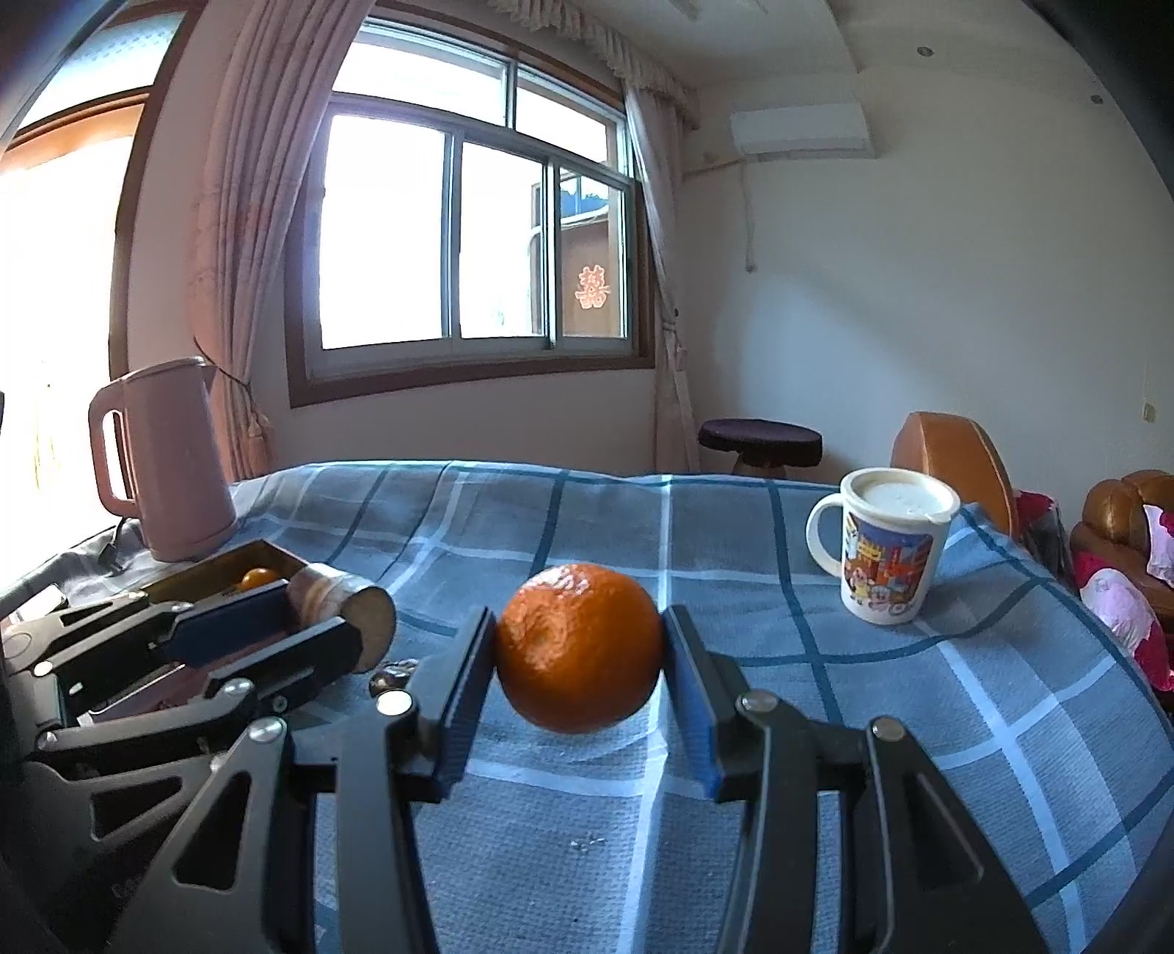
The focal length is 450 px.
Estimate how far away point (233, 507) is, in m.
0.458
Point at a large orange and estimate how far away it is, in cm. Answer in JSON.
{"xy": [580, 643], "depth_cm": 9.9}
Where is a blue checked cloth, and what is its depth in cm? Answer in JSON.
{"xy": [564, 842], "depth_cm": 14.5}
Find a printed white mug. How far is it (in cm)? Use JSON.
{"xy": [899, 514], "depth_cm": 23.8}
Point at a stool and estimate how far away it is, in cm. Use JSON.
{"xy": [768, 448], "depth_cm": 189.1}
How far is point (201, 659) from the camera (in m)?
0.103
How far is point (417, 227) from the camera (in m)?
1.314
